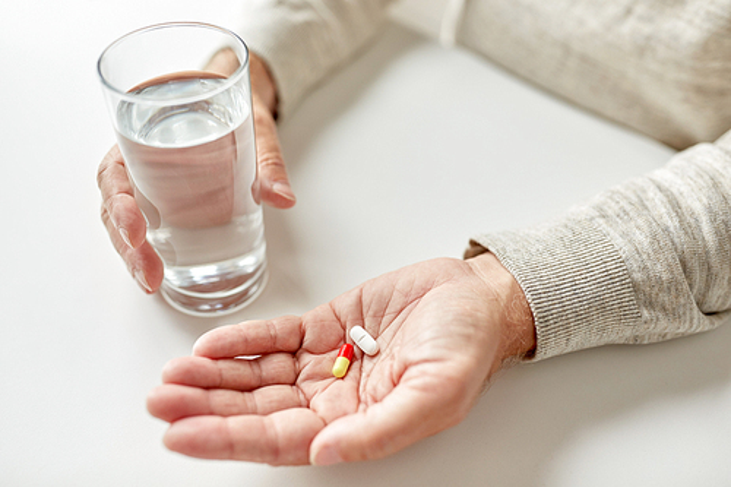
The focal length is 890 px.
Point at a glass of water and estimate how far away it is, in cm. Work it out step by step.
Pixel: (192, 161)
Endpoints: (160, 27), (224, 313)
Size in the image = sqrt((224 - 160)^2 + (313 - 27)^2) = 293 px
Physical size: about 14.7 cm
Distance from the camera = focal length * physical size / size in the image = 890 * 14.7 / 293 = 44.7 cm
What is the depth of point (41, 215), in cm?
54.8
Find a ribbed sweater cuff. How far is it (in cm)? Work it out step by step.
Pixel: (569, 284)
Endpoints: (516, 231), (626, 341)
Size in the image = sqrt((626 - 516)^2 + (341 - 231)^2) = 156 px
Physical size: about 8.1 cm
Distance from the camera = focal length * physical size / size in the image = 890 * 8.1 / 156 = 46.2 cm
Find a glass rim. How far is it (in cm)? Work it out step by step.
Pixel: (176, 100)
Endpoints: (97, 72), (247, 57)
Size in the image = sqrt((247 - 97)^2 + (72 - 57)^2) = 151 px
Physical size: about 7.0 cm
Distance from the camera = focal length * physical size / size in the image = 890 * 7.0 / 151 = 41.3 cm
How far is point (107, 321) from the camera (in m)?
0.489
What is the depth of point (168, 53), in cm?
45.3
